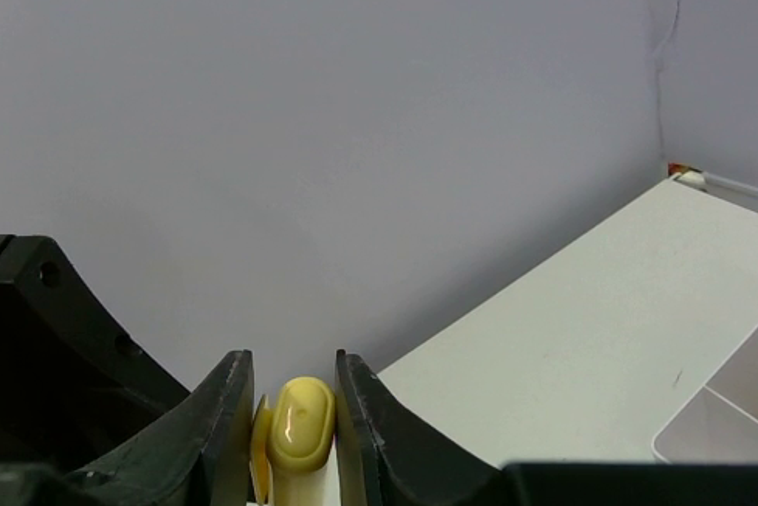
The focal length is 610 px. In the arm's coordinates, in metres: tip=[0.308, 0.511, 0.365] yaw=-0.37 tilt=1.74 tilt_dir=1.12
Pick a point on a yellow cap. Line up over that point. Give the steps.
Yellow cap: pixel (303, 430)
Going straight down, the gripper lands: below the image
Gap right in the image ~ 0.005 m
Gap up in the image ~ -0.023 m (as if seen from straight overhead; perspective puts the point's pixel above the landing spot)
Image right, in the arm's axes = (cos(yaw), sin(yaw)) = (cos(-0.37), sin(-0.37)) = (0.932, -0.362)
Image up, in the arm's axes = (-sin(yaw), cos(yaw)) = (0.362, 0.932)
Move = gap right * image right + gap up * image up = 0.005 * (0.932, -0.362) + (-0.023) * (0.362, 0.932) = (-0.004, -0.023) m
Goal = tip + move = (0.308, 0.511) + (-0.004, -0.023) = (0.304, 0.488) m
Length of the move = sqrt((-0.004)**2 + (-0.023)**2) = 0.023 m
Lined up to begin with (within 0.02 m)? 0.023 >= 0.02, so no
